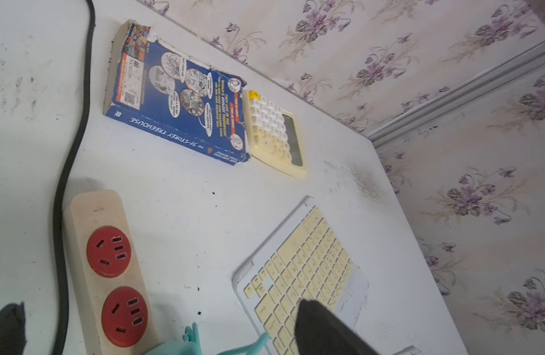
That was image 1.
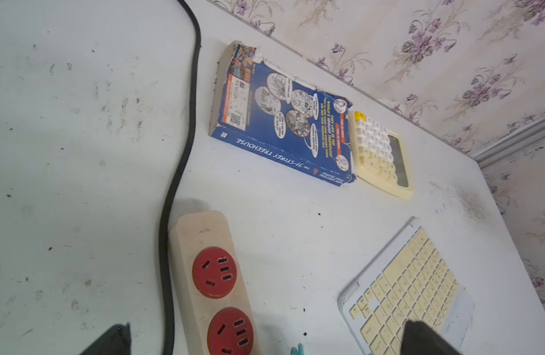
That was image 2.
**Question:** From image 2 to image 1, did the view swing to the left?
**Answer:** no

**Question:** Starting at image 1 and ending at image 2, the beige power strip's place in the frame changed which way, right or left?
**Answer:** right

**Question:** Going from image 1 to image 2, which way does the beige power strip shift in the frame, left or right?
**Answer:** right

